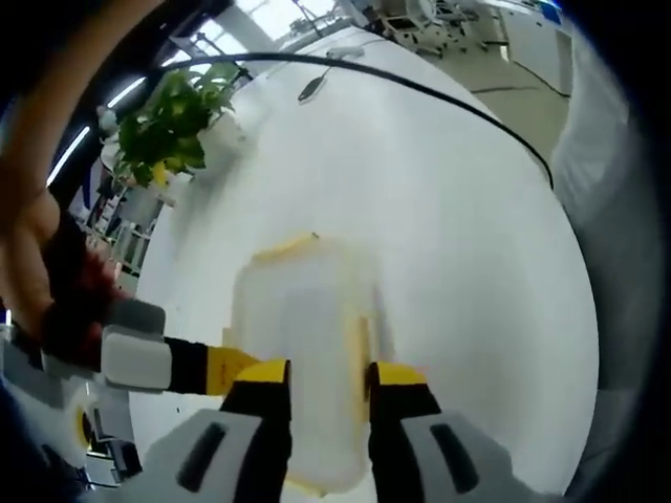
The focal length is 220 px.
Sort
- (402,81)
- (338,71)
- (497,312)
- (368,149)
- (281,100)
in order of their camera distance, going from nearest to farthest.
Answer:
(497,312) < (368,149) < (402,81) < (338,71) < (281,100)

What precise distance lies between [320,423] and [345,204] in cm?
23.3

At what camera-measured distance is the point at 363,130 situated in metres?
0.283

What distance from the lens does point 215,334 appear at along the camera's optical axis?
0.281m

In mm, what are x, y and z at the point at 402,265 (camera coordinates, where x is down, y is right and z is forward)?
(5, 62, 189)

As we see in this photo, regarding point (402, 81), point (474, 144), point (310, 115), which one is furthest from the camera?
point (310, 115)

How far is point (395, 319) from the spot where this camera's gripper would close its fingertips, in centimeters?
7.6

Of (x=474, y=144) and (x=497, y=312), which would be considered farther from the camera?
(x=474, y=144)

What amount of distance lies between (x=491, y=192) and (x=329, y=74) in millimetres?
560

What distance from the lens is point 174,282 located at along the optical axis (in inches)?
16.72

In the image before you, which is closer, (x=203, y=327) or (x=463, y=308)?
(x=463, y=308)

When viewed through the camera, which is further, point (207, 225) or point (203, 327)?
point (207, 225)

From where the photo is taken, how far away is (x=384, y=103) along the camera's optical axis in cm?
28.9

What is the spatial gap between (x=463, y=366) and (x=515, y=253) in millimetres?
103

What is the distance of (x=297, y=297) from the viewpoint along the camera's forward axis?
0.232 meters

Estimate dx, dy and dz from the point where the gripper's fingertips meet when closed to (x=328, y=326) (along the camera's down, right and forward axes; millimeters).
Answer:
(12, -1, 78)

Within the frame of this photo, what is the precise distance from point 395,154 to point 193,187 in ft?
2.217

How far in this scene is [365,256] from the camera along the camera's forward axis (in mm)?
211

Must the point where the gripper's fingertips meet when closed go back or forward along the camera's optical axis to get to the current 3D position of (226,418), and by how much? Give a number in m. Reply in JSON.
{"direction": "back", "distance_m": 0.079}

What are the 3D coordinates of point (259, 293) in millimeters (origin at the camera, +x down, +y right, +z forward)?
(42, -90, 263)

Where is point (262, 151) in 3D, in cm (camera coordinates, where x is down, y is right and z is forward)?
(-23.3, -14.9, 41.8)

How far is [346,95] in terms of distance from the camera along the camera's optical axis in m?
0.353

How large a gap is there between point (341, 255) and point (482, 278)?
138 mm

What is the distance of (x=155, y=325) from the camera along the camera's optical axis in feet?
0.247

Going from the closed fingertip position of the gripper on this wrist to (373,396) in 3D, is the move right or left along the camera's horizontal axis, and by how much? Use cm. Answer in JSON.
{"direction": "right", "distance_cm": 2.1}

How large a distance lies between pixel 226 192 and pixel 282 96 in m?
0.391

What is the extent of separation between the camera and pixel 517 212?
0.146m
